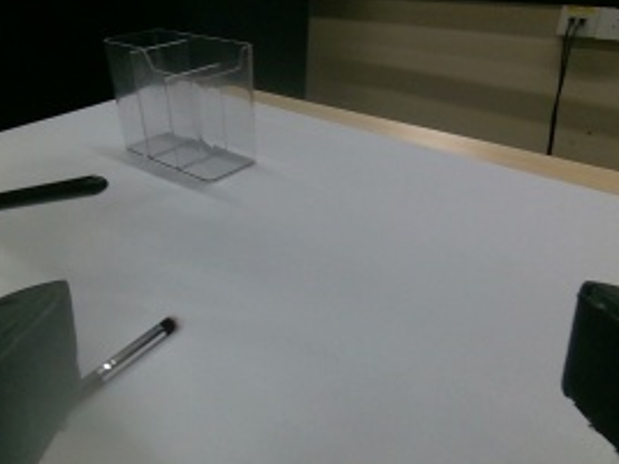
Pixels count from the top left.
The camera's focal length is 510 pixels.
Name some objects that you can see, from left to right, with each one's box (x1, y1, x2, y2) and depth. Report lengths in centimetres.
clear acrylic pen holder: [104, 30, 255, 181]; 39.2 cm
white power outlet: [556, 5, 600, 37]; 120.7 cm

